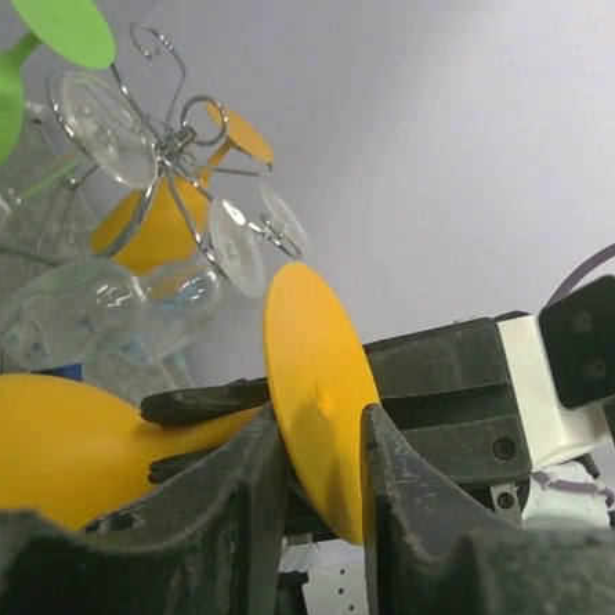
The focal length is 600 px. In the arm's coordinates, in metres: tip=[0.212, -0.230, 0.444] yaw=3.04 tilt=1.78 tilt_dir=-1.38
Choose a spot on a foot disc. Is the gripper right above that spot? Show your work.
Foot disc: pixel (318, 373)
Going straight down, the gripper lands at: (325, 405)
Offset right in the picture ≈ -0.006 m
Offset up in the picture ≈ 0.005 m
Picture right, in the arm's axes = (cos(yaw), sin(yaw)) = (cos(3.04), sin(3.04)) = (-0.995, 0.101)
Picture up, in the arm's axes = (-sin(yaw), cos(yaw)) = (-0.101, -0.995)
Move = offset right · picture right + offset up · picture up = -0.006 · (-0.995, 0.101) + 0.005 · (-0.101, -0.995) = (0.005, -0.006) m
Goal = tip + move = (0.212, -0.230) + (0.005, -0.006) = (0.217, -0.236) m
Length of the move = √(0.005² + (-0.006)²) = 0.008 m
Lined up (within 0.02 m)? 0.008 < 0.02, so yes
